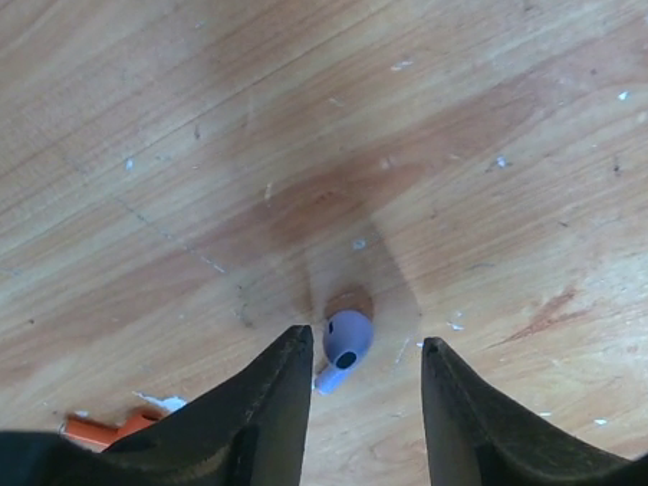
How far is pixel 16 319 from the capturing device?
15.5 centimetres

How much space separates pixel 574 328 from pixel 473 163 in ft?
0.21

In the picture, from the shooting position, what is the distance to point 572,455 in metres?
0.07

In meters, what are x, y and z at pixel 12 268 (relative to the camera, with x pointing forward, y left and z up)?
(0.146, 0.078, -0.006)

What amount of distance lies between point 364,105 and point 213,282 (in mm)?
60

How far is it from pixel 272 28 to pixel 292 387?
2.84 inches

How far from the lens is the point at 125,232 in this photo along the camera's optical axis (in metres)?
0.14

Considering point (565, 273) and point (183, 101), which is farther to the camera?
point (565, 273)

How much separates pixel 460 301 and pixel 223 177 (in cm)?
7.1

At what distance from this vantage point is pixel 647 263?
0.14 m

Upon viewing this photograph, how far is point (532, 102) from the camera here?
121mm

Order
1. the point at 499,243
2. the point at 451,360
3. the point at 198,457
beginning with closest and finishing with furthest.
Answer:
the point at 198,457 < the point at 451,360 < the point at 499,243

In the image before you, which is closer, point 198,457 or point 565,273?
point 198,457

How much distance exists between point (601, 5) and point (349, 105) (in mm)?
54

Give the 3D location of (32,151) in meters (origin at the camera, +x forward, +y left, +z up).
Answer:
(0.128, 0.064, 0.020)

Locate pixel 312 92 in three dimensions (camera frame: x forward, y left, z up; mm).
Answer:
(121, 2, 32)

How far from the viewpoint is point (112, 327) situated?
0.16m

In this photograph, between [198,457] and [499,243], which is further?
[499,243]

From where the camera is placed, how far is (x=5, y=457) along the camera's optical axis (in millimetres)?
34

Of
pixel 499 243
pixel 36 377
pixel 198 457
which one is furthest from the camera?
pixel 36 377

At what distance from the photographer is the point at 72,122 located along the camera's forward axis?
0.12 meters

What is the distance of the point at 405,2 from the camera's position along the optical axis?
11.1 centimetres
